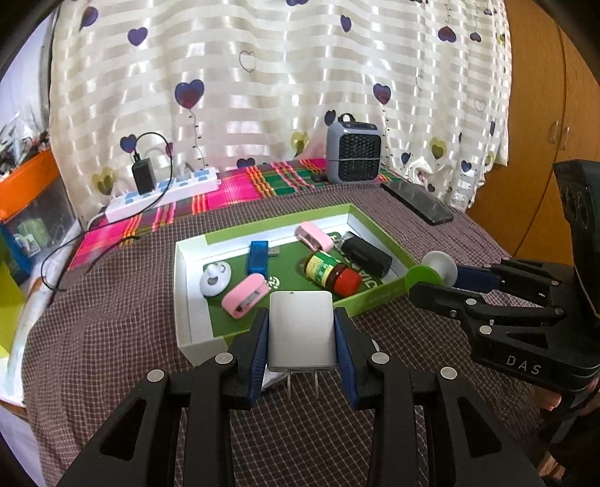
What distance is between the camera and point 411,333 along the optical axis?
0.652 feet

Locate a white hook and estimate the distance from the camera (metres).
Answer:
(215, 279), 0.220 metres

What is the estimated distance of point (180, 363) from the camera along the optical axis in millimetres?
169

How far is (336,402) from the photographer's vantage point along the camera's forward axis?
0.506 ft

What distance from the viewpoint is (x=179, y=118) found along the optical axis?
1.222 ft

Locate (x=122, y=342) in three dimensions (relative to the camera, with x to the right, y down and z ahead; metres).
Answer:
(-0.185, 0.092, 0.175)

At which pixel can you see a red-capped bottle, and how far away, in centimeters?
[332,272], 22.0 centimeters

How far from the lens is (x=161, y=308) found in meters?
0.210

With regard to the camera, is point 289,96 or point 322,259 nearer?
point 322,259

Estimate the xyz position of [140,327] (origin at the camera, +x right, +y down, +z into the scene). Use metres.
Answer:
(-0.168, 0.077, 0.194)

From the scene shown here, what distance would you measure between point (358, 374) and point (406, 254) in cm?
19.6

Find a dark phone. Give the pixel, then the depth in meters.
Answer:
(416, 202), 0.392 meters

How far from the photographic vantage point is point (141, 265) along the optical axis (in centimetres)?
26.1

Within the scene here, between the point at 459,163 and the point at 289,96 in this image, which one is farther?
the point at 459,163

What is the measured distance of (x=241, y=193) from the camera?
0.416 metres

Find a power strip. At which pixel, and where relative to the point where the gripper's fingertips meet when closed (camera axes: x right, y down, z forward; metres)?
(161, 193), offset (-0.267, -0.153, 0.251)

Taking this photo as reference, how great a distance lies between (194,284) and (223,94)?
39.3cm

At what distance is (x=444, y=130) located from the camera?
56.6cm

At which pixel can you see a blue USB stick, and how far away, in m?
(258, 257), 0.256 m

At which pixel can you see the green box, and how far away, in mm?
(379, 300), 215 mm

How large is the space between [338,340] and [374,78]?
0.660 m

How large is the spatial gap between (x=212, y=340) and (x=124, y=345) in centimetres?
12.3

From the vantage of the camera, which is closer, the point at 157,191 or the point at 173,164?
the point at 157,191
